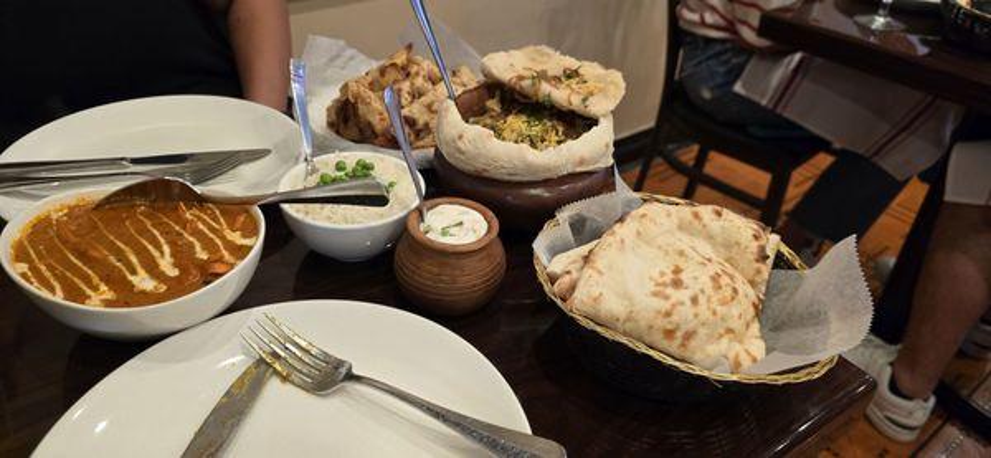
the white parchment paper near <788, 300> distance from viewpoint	601 millimeters
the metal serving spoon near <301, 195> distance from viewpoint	600 millimeters
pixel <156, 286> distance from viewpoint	532 millimeters
